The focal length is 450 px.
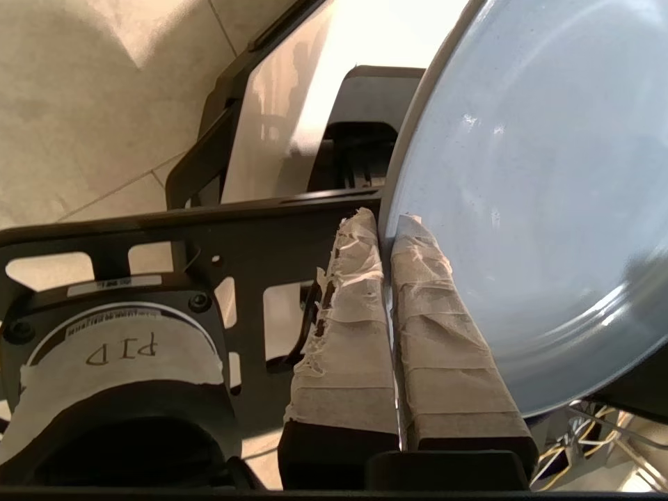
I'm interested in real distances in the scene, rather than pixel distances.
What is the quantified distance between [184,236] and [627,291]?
0.719 ft

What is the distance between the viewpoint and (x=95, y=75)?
574 mm

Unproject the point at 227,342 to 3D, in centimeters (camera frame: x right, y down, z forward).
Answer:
(-5.9, 5.1, 25.2)

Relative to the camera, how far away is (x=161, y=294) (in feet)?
0.682

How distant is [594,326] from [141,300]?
0.704 feet

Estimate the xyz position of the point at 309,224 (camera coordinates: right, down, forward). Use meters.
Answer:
(-0.013, -0.014, 0.247)

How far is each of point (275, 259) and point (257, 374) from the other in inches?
2.82

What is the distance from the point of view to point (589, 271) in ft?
0.687

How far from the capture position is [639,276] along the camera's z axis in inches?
8.44

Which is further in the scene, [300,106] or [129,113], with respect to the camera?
[129,113]

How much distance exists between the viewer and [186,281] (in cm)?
22.3

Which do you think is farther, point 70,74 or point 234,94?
point 70,74

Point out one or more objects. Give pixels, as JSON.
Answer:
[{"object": "light-blue plate", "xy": [580, 194]}]

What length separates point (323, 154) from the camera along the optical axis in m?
0.496

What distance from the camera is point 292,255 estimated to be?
249 millimetres

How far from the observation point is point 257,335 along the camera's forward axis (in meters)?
0.258

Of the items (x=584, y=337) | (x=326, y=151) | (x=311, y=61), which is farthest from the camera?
(x=326, y=151)

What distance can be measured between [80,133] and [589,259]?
0.616m
